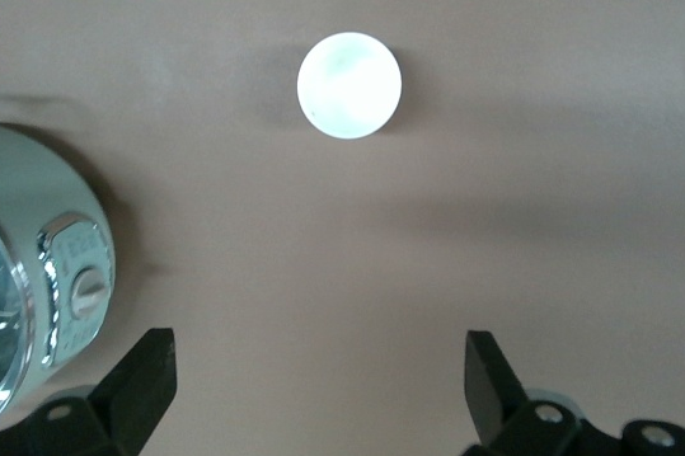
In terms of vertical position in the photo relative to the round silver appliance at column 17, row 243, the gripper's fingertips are further down.
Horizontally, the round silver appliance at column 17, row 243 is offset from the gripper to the left.
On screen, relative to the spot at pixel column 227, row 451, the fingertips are higher.
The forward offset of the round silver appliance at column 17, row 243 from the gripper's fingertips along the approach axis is 181 mm.
